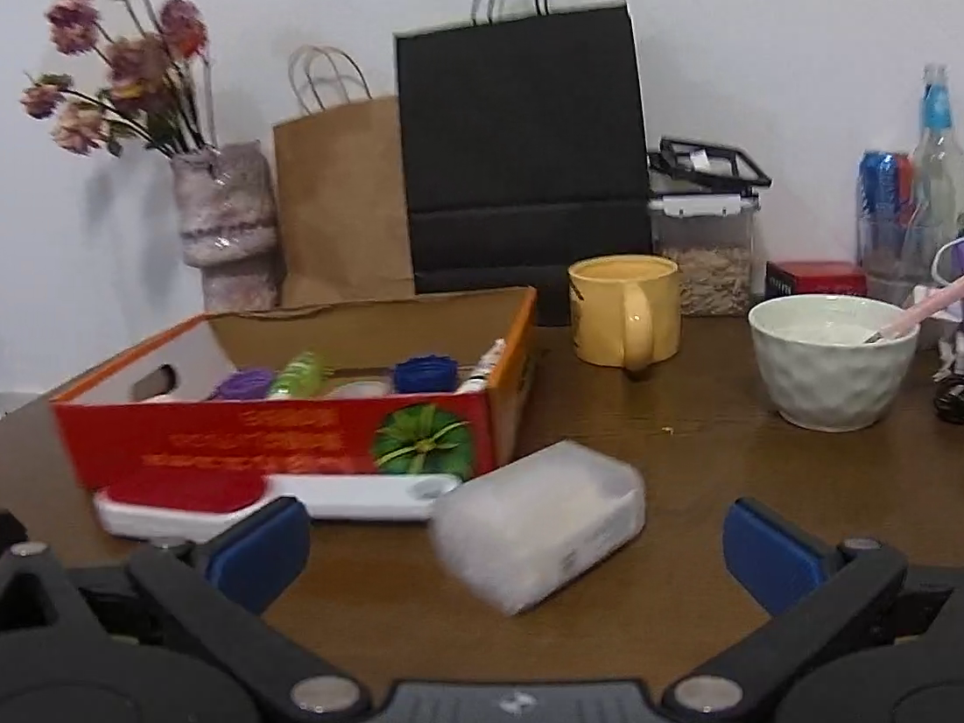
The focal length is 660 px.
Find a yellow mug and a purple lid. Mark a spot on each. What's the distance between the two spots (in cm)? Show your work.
Yellow mug: pixel (622, 297), depth ≈ 51.8 cm
Purple lid: pixel (248, 383), depth ≈ 52.9 cm
Offset in the image plane ≈ 32.5 cm
Depth offset = 52.9 − 51.8 = 1.1 cm
Total distance = √(offset in the image plane² + depth offset²) = √(32.5² + 1.1²) = 32.5 cm
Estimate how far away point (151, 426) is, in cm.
36.7
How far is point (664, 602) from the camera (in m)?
0.267
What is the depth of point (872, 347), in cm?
34.9
